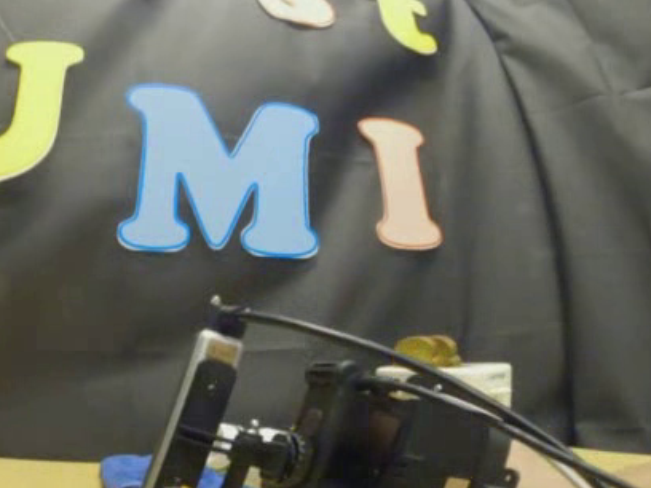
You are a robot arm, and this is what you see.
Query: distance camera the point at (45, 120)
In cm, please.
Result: Around 72.3 cm.
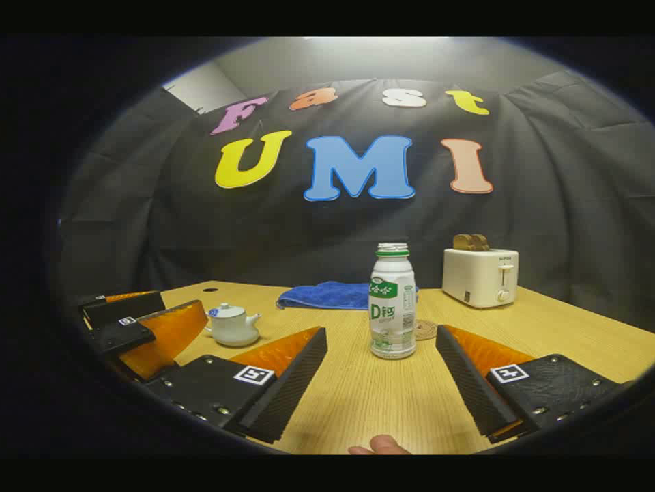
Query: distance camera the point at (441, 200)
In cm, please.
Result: Around 57.9 cm.
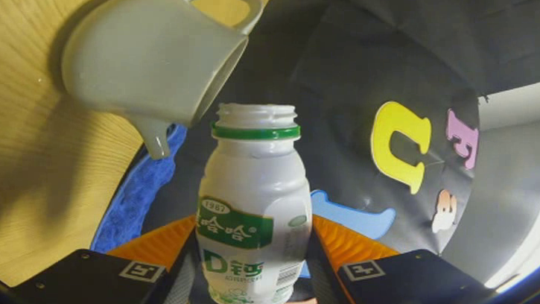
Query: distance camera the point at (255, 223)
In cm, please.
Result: Around 9.3 cm.
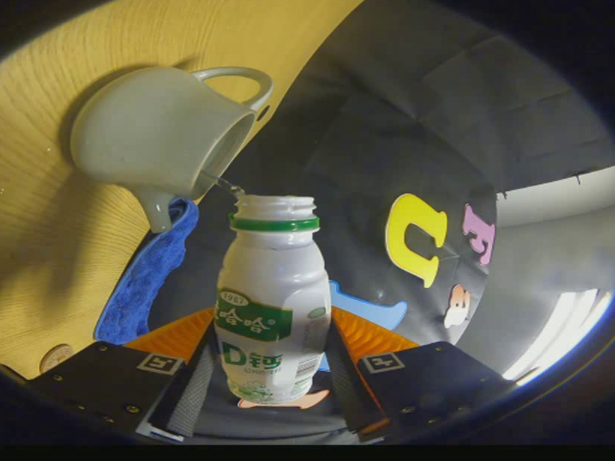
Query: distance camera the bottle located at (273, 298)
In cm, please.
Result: Around 9.0 cm.
